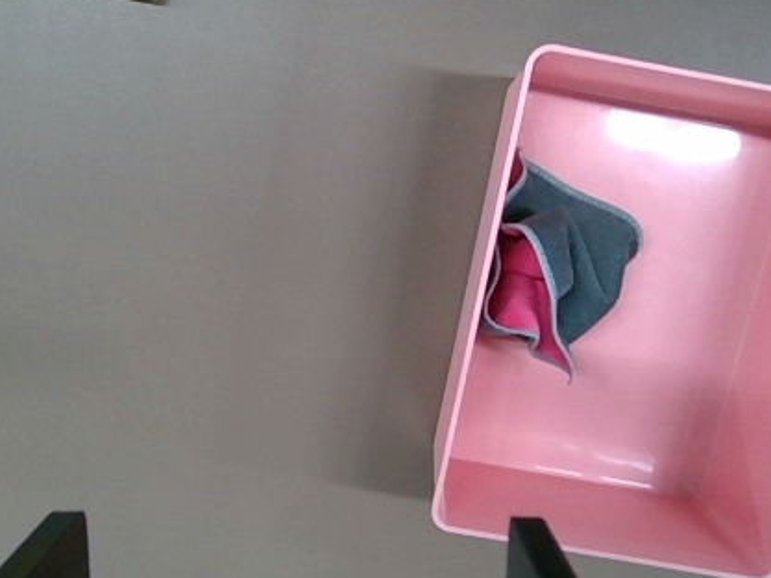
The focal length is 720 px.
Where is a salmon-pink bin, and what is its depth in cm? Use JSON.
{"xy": [670, 458], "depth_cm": 57.2}
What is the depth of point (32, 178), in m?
0.544
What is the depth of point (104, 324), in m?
0.563
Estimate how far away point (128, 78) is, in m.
0.530
